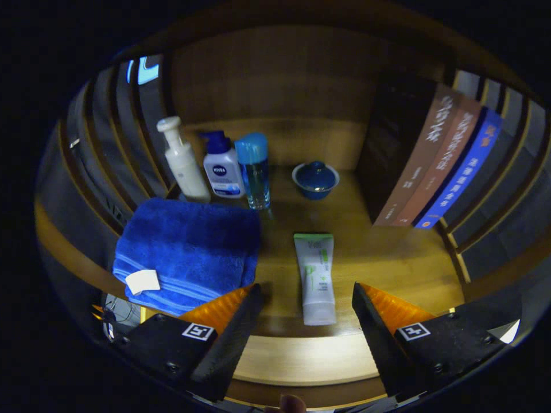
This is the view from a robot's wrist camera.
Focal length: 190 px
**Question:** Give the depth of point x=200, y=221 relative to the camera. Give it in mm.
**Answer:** Point x=200, y=221 sits about 214 mm away.

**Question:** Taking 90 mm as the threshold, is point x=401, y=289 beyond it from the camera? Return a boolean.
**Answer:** True

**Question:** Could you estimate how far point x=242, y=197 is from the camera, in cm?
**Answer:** 33.2 cm or so.

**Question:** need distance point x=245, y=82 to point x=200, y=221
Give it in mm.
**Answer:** 259 mm

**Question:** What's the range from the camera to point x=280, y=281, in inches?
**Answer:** 8.7 in, roughly.

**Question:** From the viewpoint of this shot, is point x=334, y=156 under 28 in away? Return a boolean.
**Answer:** True

